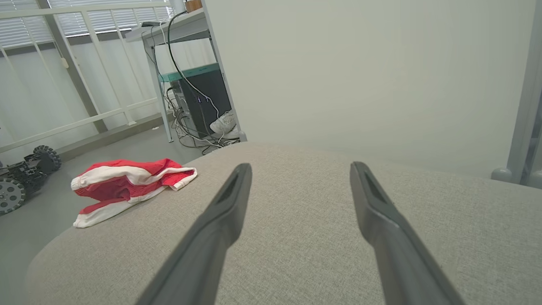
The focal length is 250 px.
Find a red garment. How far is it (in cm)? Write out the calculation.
Pixel: (122, 182)
Edges: (119, 160), (136, 202)
Apparent size = sqrt((136 - 119)**2 + (202 - 160)**2) = 45 px
Actual size ~ 7.7 cm
Depth = focal length * actual size / apparent size = 250 * 7.7 / 45 = 42.8 cm
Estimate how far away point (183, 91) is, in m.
1.527
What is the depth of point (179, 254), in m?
0.064
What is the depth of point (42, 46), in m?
1.657
